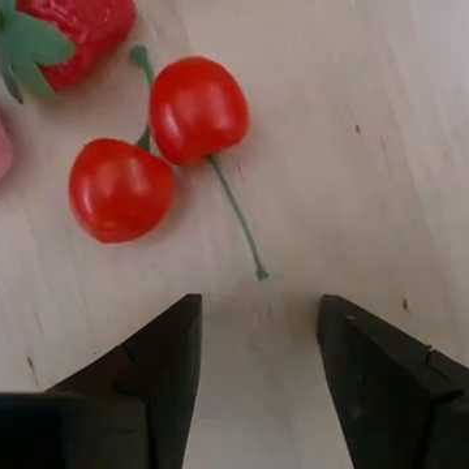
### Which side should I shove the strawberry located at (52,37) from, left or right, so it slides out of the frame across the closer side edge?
right

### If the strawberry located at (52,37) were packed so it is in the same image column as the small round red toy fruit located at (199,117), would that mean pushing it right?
yes

